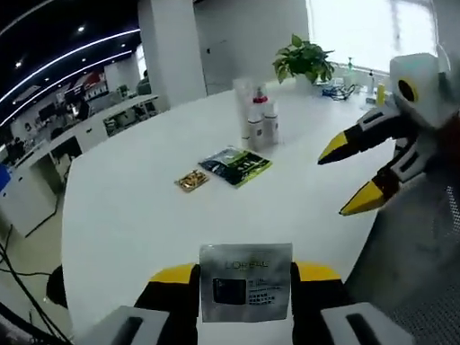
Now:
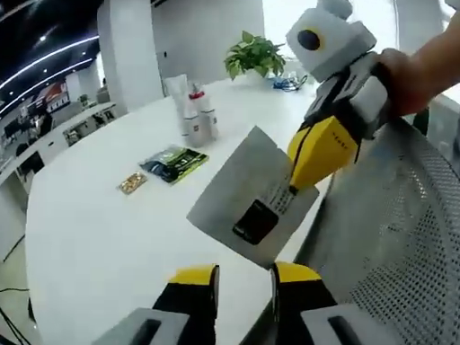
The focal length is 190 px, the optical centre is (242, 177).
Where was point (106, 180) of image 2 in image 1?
[160, 175]
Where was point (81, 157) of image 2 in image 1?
[127, 148]
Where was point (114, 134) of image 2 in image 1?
[163, 129]
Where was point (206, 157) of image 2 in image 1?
[269, 163]
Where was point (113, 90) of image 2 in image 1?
[155, 83]
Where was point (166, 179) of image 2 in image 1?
[230, 180]
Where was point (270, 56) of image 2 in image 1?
[320, 62]
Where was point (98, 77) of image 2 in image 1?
[138, 69]
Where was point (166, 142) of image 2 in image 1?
[226, 143]
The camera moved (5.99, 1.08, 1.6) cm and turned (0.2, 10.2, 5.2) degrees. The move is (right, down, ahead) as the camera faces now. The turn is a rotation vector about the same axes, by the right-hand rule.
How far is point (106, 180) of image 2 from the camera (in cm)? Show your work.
Match in image 1: (160, 175)
Lens distortion: too large to triangulate
Estimated depth ≈ 38.4 cm
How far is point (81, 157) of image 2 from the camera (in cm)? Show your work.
Match in image 1: (127, 148)
Lens distortion: too large to triangulate
Estimated depth ≈ 53.6 cm
